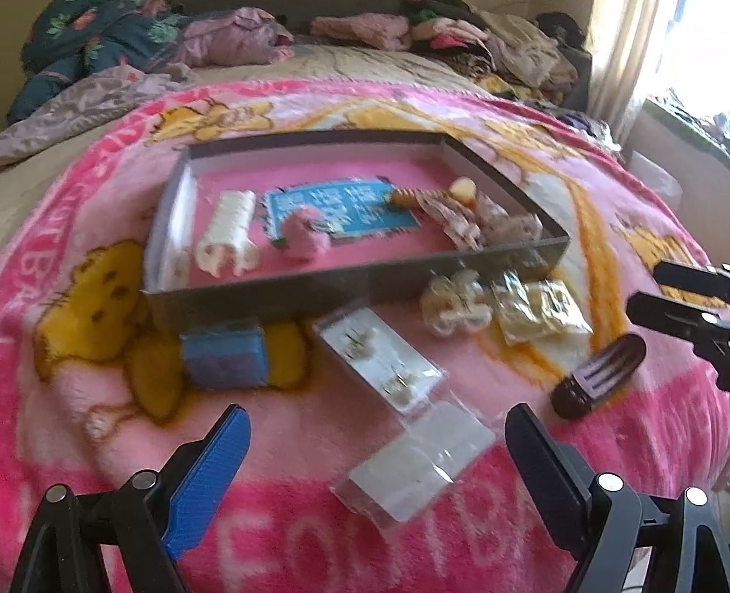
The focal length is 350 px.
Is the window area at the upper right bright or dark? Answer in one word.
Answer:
Bright
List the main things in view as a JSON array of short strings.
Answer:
["pink blanket", "shallow box with a dark rim", "white clip", "blue block", "card with small items in clear wrapping", "dark brown oval item", "pile of clothes", "curtain", "gripper jaws"]
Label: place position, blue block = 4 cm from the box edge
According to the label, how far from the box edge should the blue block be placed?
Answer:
The label says the blue block should go 4 cm from the box edge.
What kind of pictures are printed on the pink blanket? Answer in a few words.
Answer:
Yellow cartoon animals
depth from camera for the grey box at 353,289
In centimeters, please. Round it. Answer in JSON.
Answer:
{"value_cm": 20}
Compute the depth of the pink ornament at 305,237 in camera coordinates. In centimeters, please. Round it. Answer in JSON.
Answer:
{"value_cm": 22}
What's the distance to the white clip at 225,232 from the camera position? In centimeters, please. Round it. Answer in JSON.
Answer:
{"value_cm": 20}
